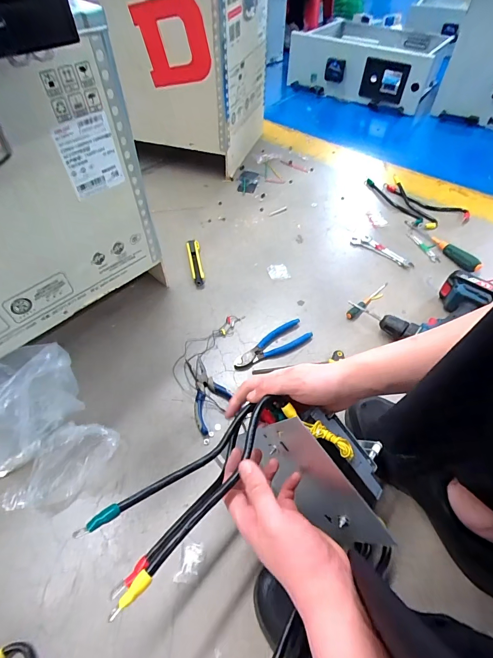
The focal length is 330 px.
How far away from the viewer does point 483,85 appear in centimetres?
114.8

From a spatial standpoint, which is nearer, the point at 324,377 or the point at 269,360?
the point at 324,377

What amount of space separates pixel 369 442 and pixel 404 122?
4.521ft

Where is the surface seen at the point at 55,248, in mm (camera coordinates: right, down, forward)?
(-301, -127, 527)

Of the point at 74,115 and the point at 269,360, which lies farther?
the point at 269,360

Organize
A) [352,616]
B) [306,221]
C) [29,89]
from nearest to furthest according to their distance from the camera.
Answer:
1. [352,616]
2. [29,89]
3. [306,221]

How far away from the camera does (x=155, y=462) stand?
0.547 meters

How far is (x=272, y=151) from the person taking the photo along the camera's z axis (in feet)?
3.673

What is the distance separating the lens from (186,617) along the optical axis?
41.9cm

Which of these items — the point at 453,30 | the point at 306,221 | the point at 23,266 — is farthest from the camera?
the point at 453,30

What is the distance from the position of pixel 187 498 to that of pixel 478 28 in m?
1.611

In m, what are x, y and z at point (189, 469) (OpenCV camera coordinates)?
(-0.062, 0.154, 0.367)

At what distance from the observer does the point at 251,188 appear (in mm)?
1001

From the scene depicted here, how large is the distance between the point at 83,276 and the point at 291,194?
651 mm

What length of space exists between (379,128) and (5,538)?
157.6 cm

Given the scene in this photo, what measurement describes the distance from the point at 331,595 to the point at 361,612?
1.10 inches

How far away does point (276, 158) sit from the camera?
1.097m

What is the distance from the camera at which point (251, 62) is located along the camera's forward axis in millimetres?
937

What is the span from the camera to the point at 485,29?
1078 mm

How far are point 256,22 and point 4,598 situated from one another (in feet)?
4.292

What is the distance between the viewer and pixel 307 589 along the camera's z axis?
276 millimetres

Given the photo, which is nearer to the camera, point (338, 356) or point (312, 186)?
point (338, 356)

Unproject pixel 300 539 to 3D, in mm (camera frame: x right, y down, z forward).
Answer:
(47, 185, 294)
